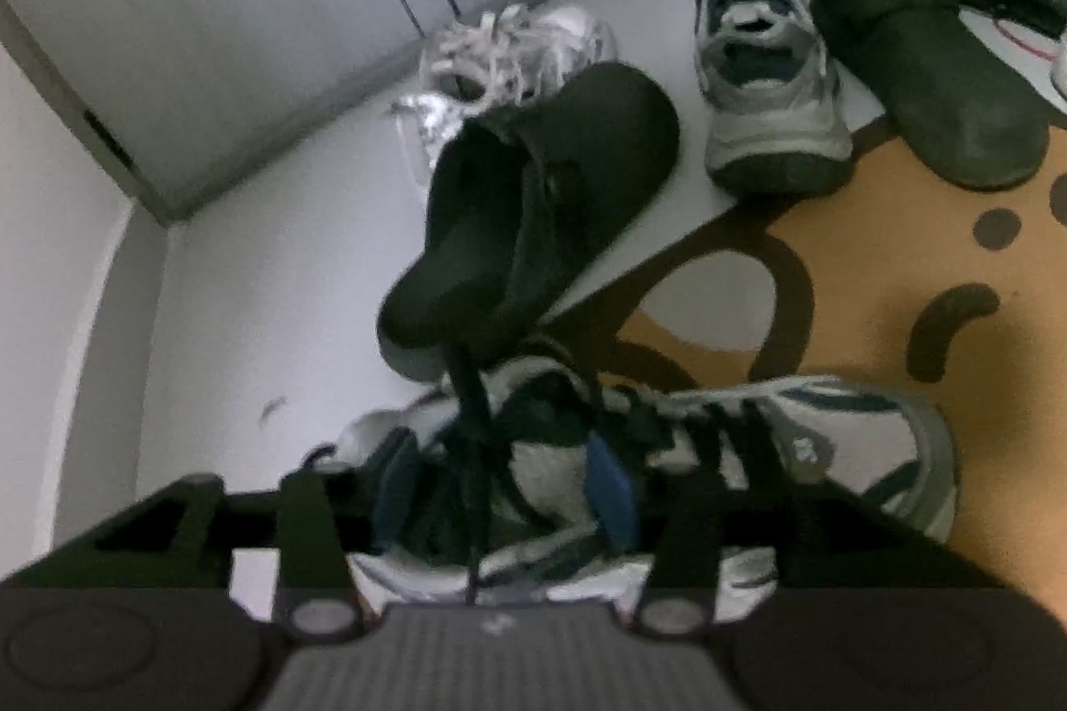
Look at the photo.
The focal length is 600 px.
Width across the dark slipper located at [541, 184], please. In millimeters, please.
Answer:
Approximately 118 millimeters
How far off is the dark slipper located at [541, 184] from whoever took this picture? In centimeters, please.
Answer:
Approximately 33.2 centimeters
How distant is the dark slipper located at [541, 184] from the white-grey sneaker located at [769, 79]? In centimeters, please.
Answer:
Approximately 14.3 centimeters
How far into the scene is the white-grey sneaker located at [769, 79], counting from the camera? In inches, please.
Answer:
Approximately 11.3 inches
